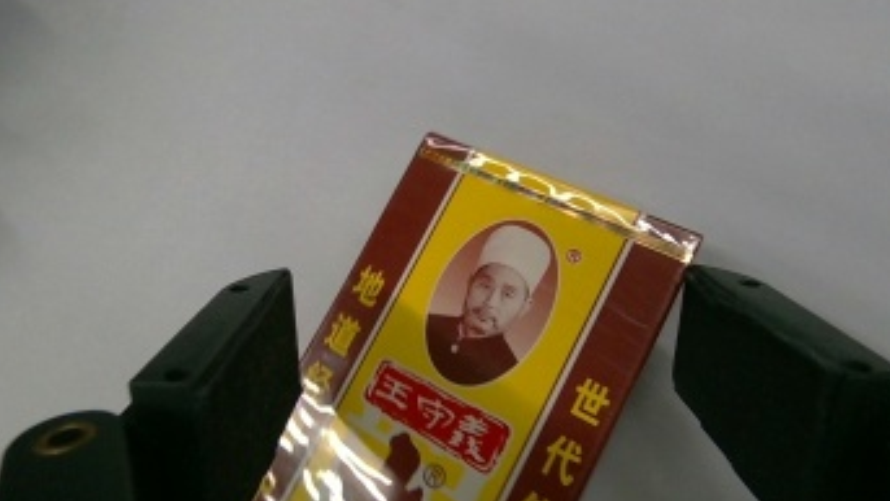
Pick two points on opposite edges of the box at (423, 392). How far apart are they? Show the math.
Actual size ~ 5.3 cm
Endpoints: (315, 338), (586, 474)
Size in the image = sqrt((586 - 315)**2 + (474 - 338)**2) = 303 px
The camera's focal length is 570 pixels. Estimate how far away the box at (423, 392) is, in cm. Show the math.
Depth = focal length * actual size / size in the image = 570 * 5.3 / 303 = 10.0 cm
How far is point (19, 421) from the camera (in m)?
0.158
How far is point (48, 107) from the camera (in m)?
0.186
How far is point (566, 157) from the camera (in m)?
0.135
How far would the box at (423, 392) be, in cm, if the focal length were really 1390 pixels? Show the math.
Depth = focal length * actual size / size in the image = 1390 * 5.3 / 303 = 24.3 cm
